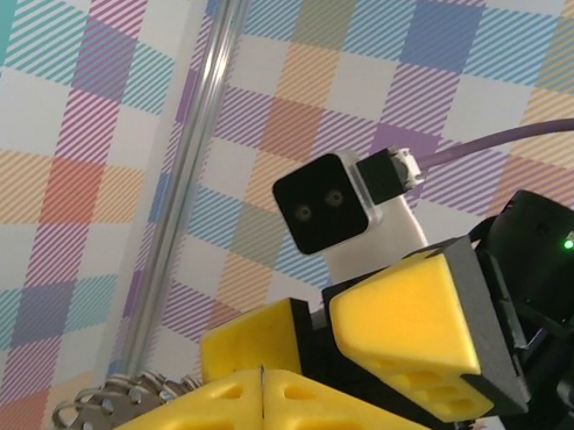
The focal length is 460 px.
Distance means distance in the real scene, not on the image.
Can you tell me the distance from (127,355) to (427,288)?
0.79m

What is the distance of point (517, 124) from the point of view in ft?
1.99

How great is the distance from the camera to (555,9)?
58.7 centimetres

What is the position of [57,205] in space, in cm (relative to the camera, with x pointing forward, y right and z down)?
(57.9, -30.0, -1.3)

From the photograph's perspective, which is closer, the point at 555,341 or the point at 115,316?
the point at 555,341

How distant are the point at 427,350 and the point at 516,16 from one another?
619mm

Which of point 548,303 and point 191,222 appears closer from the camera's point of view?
point 548,303

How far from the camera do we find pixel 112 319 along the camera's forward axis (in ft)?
2.48

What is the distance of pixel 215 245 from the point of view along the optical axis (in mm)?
779

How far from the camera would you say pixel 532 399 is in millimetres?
244

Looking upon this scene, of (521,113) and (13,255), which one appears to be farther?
(521,113)

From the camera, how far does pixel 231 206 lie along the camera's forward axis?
0.77m

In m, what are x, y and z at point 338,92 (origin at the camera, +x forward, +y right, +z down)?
(0.697, 0.076, -0.185)

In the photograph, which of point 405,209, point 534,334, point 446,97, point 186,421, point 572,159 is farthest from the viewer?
point 446,97

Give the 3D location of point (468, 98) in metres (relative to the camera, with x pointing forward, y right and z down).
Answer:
(0.628, 0.242, -0.157)

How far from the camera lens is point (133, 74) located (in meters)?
0.63

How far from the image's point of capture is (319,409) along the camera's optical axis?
74mm

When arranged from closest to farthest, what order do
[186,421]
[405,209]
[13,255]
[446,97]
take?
[186,421]
[405,209]
[13,255]
[446,97]

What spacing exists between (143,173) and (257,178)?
0.599ft

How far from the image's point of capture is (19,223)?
1.752ft

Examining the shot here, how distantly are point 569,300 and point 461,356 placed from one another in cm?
14.5

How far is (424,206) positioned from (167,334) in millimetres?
498

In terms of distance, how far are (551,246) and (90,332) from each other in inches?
26.91
